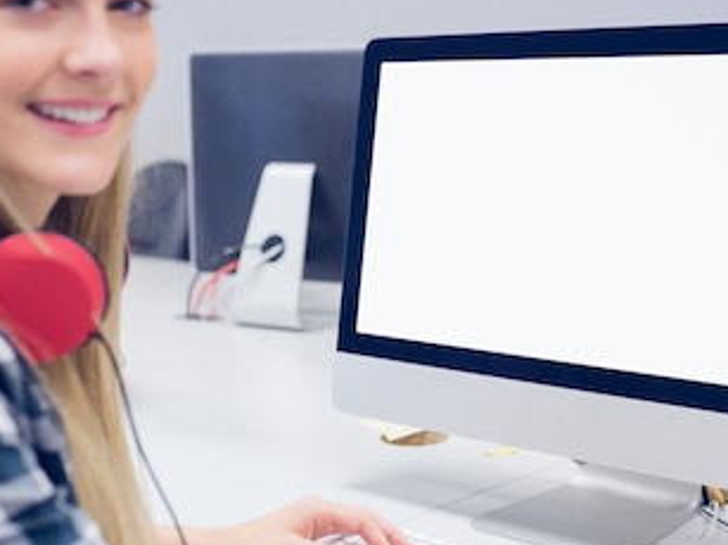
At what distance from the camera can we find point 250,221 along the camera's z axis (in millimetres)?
1919

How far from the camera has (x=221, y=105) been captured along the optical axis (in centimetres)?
192

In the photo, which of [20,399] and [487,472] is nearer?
[20,399]

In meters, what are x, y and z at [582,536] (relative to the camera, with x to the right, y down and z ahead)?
(0.19, 0.24, 1.03)

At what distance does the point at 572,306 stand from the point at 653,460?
0.15 meters

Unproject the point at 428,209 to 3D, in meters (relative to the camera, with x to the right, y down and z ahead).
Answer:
(0.06, -0.06, 1.12)

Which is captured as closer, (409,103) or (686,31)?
(686,31)

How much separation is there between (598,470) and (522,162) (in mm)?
319

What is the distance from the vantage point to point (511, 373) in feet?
3.44

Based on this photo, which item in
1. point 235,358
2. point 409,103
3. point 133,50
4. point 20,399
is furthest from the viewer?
point 235,358

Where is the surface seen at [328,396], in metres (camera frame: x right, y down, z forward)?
(-0.05, 0.16, 1.51)

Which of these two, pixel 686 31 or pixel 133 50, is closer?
pixel 133 50

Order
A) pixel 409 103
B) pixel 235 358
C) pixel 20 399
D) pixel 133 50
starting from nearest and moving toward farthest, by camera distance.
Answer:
pixel 20 399 → pixel 133 50 → pixel 409 103 → pixel 235 358

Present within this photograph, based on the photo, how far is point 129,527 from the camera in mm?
769

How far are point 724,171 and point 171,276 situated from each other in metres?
1.74

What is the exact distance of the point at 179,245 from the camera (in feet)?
9.14

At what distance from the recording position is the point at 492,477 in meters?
1.20

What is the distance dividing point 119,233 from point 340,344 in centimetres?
34

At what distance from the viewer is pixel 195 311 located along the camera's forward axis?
2.05 m

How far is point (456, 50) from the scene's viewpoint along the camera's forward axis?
3.65 feet

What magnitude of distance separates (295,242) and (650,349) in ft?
3.15

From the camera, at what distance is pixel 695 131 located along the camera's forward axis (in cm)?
97

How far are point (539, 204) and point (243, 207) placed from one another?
3.17 feet
